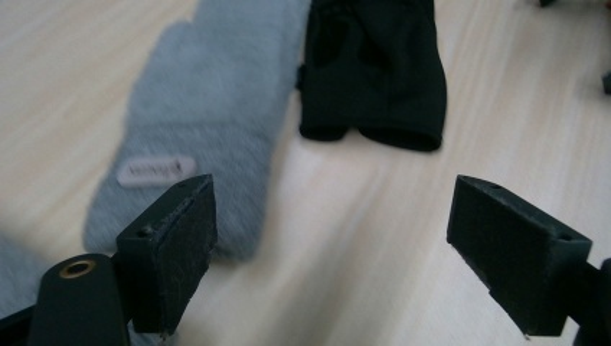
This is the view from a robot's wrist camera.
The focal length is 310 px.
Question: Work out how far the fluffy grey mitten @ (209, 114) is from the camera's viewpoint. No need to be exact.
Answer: From the lens, the fluffy grey mitten @ (209, 114) is about 8 in away.

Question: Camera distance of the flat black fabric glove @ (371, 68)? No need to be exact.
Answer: Seen from the camera, the flat black fabric glove @ (371, 68) lies at a depth of 8 in.

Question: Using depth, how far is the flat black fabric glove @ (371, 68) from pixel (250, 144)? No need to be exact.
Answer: Pixel (250, 144) lies at a distance from the flat black fabric glove @ (371, 68) of about 4 in.

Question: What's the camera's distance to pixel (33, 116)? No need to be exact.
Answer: In camera coordinates, pixel (33, 116) has a depth of 8 in.

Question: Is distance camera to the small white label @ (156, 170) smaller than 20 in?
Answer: Yes.

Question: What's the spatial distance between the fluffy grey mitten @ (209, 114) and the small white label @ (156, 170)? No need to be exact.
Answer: The real-world distance between the fluffy grey mitten @ (209, 114) and the small white label @ (156, 170) is approximately 2 in.

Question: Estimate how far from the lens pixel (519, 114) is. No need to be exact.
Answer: The z-distance from the camera to pixel (519, 114) is 8 in.

